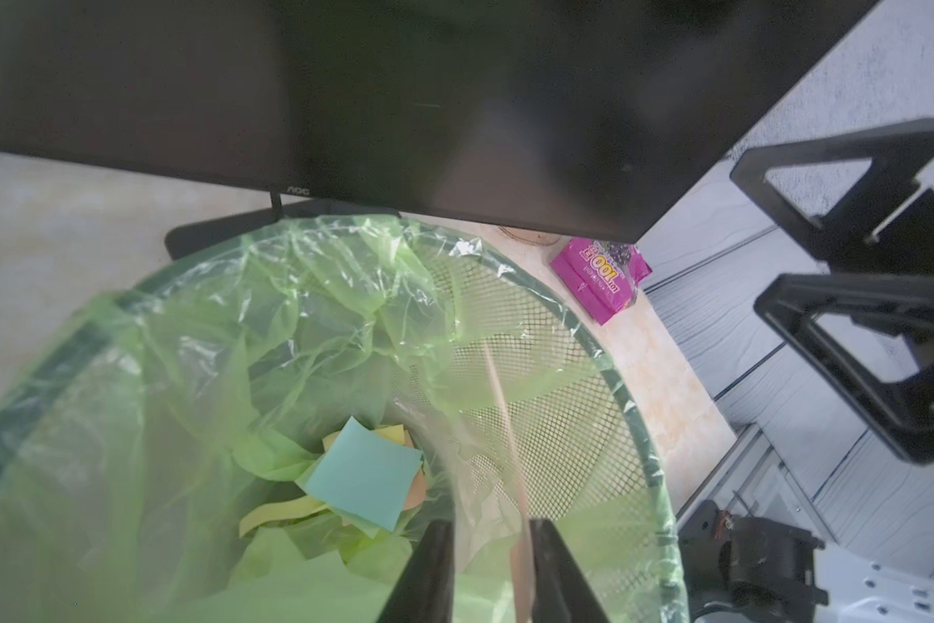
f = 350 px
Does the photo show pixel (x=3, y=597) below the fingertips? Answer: Yes.
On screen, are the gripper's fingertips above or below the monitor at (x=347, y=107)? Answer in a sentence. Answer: In the photo, the gripper's fingertips are below the monitor at (x=347, y=107).
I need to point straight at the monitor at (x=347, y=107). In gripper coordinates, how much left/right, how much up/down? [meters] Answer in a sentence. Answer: To center the monitor at (x=347, y=107) on the tool axis, the gripper moves 0.072 meters to the left and 0.101 meters up.
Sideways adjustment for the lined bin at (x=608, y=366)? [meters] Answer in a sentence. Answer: Centering the tool tip on the lined bin at (x=608, y=366) calls for a sideways translation of 0.069 meters to the right.
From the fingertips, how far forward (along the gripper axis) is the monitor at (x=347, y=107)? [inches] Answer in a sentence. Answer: The approach depth from the fingertips to the monitor at (x=347, y=107) is about 6.4 inches.
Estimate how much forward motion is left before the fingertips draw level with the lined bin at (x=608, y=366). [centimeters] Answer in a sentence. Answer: The approach-axis offset between the TCP and the lined bin at (x=608, y=366) is 9.0 centimeters.
